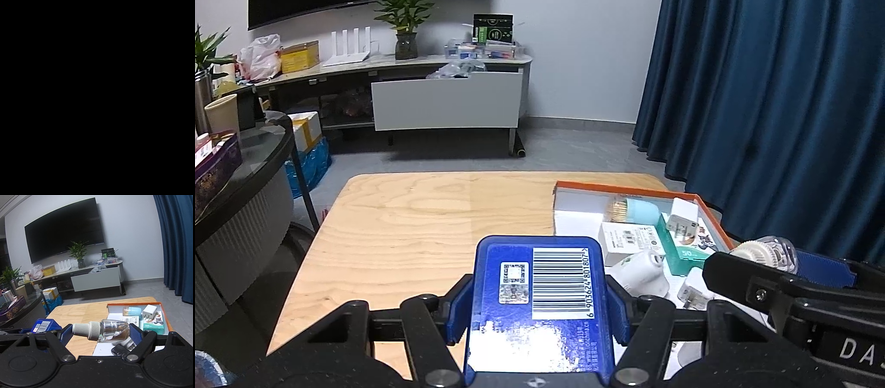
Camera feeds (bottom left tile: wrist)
Give the depth of the white charger at (150, 313) relative to the camera.
A) 0.090 metres B) 0.048 metres C) 0.326 metres D) 0.172 metres
C

From this vantage point, how far off is the teal box at (153, 325)?
A) 0.140 metres B) 0.302 metres
B

How far away from the viewer does the blue-capped toothpick jar at (132, 310) sit?
A) 0.385 metres B) 0.754 metres
A

Can you tell if pixel (63, 337) is more than 0.05 metres away from the camera?
A) No B) Yes
B

The teal box at (153, 325) is how far from the blue-capped toothpick jar at (132, 310)?
A) 0.042 metres B) 0.102 metres C) 0.158 metres D) 0.065 metres
B

Give me the range from the camera to pixel (82, 244).
A) 0.647 metres B) 1.387 metres C) 0.302 metres
B

What's the depth of pixel (61, 284) in this frame?
A) 1.590 metres B) 3.273 metres
A

Which of pixel (138, 234) or pixel (192, 281) is the shorter distance from the camera?
A) pixel (138, 234) B) pixel (192, 281)
B

